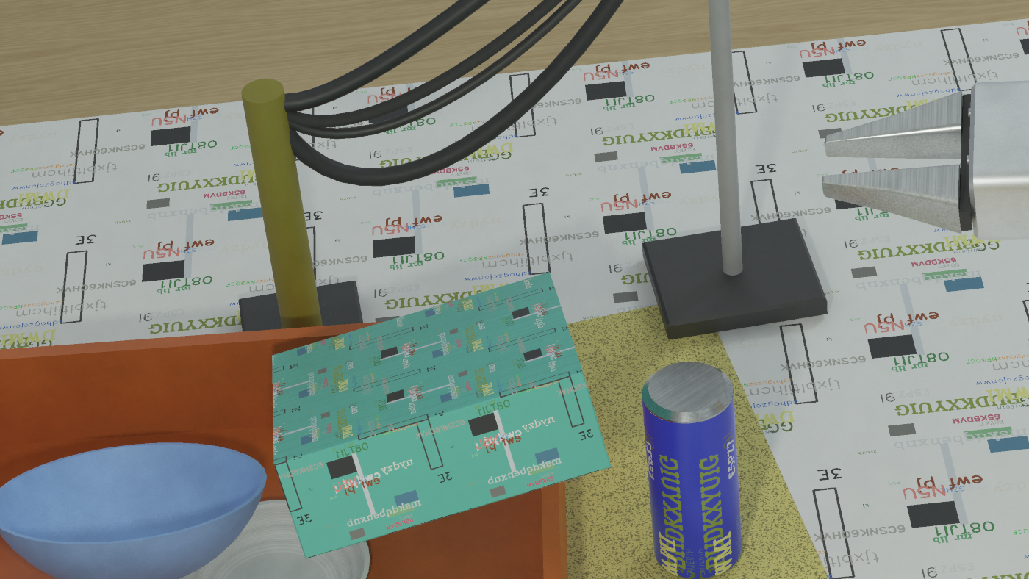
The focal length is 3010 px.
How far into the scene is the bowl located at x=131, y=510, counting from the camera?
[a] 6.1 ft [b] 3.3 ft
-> [a]
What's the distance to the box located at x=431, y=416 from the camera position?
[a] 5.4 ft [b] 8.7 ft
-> [a]
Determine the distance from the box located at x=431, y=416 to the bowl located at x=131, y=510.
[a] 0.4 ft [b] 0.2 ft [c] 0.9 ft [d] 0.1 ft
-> [c]
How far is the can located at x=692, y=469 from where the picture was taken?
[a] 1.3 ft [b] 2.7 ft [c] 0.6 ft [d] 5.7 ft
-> [d]
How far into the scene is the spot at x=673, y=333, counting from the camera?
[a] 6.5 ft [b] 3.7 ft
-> [a]
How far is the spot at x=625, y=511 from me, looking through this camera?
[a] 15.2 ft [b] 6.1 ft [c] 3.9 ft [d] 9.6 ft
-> [b]
